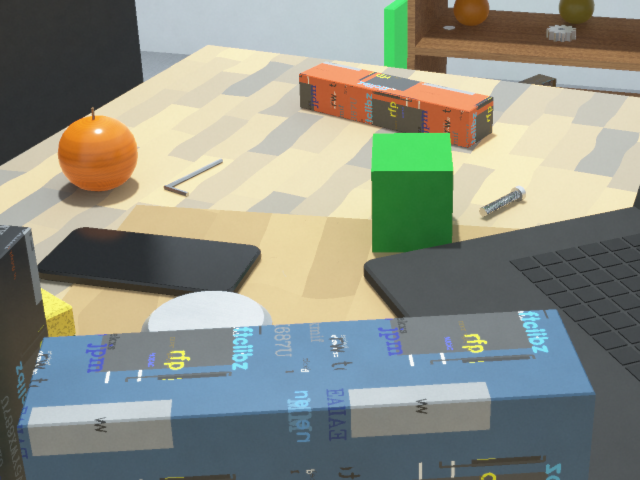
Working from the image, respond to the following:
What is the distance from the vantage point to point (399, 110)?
1.117m

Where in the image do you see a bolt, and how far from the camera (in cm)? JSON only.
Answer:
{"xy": [504, 200], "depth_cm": 96.6}

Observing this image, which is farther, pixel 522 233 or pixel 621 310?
pixel 522 233

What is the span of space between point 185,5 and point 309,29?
44.3 cm

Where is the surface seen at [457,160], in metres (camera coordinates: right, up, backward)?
(0.124, 0.072, -1.062)

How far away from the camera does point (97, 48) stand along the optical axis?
4.482ft

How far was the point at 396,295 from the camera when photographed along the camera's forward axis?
32.46 inches

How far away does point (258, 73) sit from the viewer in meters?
1.290

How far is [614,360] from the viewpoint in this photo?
0.743 metres

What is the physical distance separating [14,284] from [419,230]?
1.323 feet

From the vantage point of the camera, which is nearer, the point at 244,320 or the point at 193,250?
the point at 244,320

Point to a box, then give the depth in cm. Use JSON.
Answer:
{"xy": [396, 102], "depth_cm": 111.5}

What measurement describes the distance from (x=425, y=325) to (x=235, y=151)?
0.613 m

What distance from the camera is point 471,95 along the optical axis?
43.50 inches

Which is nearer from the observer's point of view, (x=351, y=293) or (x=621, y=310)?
(x=621, y=310)

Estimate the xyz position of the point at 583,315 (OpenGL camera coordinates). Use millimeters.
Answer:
(177, -51, -791)

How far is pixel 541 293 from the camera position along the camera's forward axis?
2.692 feet

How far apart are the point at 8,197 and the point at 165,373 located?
586 millimetres

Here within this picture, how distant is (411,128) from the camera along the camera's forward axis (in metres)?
1.117
